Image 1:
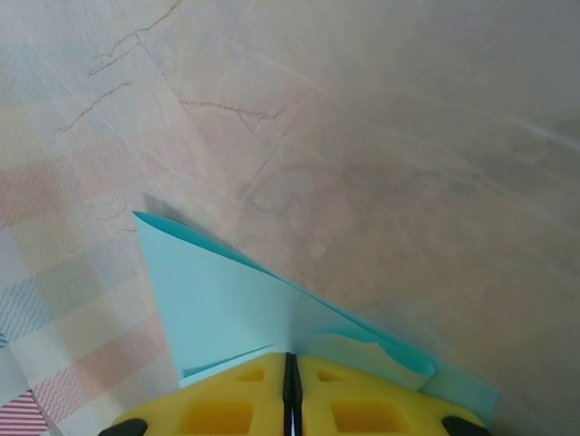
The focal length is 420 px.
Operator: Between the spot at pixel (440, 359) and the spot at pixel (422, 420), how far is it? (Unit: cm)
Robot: 1.0
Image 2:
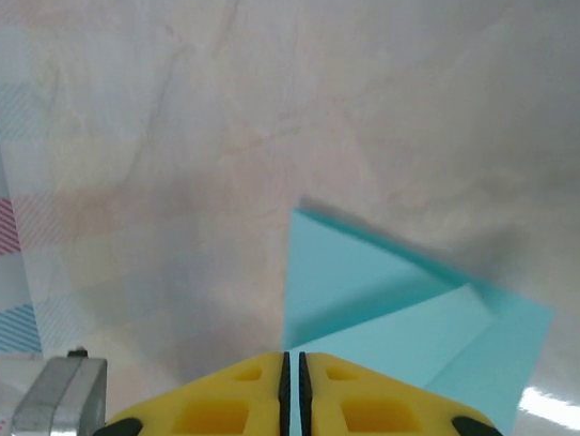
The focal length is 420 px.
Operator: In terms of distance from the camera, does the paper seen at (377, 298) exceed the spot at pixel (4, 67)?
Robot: nope
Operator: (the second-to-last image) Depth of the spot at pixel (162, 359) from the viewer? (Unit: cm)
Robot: 15.7
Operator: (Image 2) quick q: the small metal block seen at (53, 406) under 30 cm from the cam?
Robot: yep
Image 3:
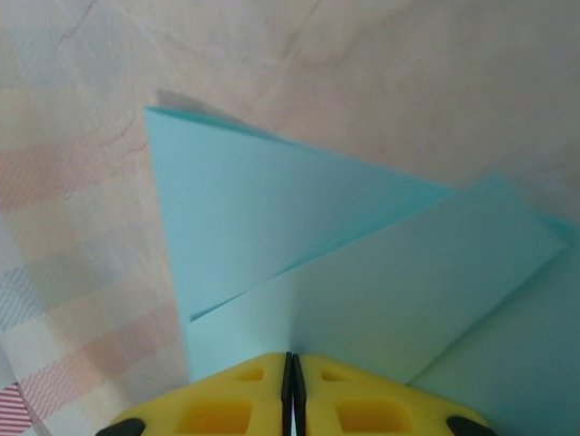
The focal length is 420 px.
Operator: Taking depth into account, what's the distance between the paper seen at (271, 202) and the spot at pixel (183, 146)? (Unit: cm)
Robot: 2.7
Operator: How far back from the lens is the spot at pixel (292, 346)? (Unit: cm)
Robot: 9.2
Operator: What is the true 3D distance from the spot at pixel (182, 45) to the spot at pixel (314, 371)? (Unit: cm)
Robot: 6.9
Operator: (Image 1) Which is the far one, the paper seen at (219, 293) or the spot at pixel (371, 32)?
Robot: paper seen at (219, 293)
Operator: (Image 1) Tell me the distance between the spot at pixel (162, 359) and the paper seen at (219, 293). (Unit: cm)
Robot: 7.2
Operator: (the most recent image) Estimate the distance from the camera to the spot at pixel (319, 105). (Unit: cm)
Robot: 6.6
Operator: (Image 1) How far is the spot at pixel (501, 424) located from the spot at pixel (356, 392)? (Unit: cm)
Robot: 2.2
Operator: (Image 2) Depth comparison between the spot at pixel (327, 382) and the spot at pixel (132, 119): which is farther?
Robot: spot at pixel (132, 119)
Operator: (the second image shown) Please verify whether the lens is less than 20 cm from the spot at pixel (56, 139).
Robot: nope
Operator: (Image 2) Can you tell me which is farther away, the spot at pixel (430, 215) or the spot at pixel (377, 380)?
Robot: spot at pixel (430, 215)
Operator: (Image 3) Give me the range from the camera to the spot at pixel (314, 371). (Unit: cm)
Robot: 7.8
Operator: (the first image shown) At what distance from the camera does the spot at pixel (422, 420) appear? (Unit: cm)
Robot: 6.1
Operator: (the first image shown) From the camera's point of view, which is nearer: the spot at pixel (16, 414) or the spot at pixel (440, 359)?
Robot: spot at pixel (440, 359)
